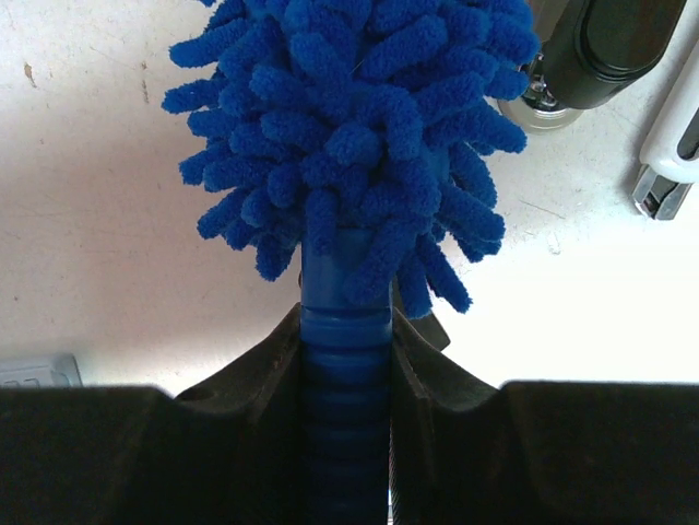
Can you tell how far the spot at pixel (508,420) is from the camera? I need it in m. 0.041 meters
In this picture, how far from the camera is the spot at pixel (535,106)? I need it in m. 0.173 meters
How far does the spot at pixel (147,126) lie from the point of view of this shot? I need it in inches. 7.8 inches
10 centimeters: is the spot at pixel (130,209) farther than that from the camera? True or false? True
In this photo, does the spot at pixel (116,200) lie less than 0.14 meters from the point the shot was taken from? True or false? False
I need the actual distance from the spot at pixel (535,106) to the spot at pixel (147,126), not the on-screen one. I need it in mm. 171 millimeters
